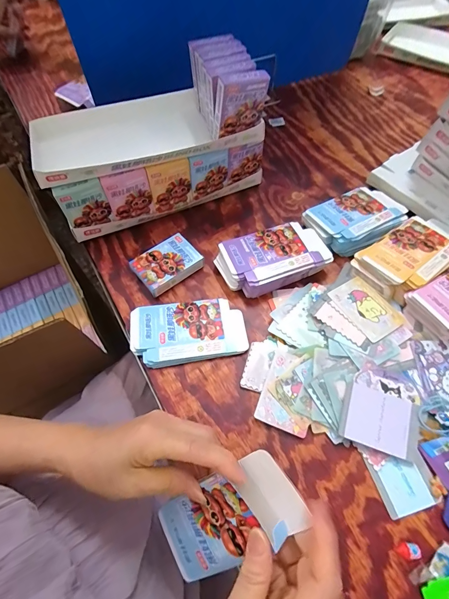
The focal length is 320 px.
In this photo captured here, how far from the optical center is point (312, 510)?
0.23m

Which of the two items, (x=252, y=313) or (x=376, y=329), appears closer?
(x=376, y=329)

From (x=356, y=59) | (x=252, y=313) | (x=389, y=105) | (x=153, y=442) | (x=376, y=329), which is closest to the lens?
(x=153, y=442)

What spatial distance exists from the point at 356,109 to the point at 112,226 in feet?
1.96

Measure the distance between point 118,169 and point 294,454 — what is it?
1.432ft

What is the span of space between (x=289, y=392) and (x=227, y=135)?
1.207 feet

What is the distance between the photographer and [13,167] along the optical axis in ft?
2.52

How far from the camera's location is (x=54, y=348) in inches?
21.55

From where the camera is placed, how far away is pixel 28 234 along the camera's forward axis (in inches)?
27.69

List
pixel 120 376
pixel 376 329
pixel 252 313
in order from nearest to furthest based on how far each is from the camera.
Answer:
pixel 376 329 → pixel 252 313 → pixel 120 376

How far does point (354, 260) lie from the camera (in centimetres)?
46.4

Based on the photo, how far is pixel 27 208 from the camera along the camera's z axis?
0.64 metres

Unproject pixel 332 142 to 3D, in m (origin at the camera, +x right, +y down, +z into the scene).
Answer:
(0.220, -0.321, 0.647)

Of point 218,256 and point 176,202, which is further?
point 176,202

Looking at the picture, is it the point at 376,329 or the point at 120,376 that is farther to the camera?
the point at 120,376

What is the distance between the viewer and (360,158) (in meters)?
0.62

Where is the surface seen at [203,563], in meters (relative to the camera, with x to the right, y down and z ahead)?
(-0.018, 0.226, 0.272)

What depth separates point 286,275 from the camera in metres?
0.45

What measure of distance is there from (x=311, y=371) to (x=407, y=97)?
2.293 ft

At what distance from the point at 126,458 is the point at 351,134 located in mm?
701

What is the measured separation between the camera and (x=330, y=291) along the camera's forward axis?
443 mm

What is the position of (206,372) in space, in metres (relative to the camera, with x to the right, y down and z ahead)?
(-0.023, 0.095, 0.414)

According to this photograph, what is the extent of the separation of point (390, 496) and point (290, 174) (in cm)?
52.6
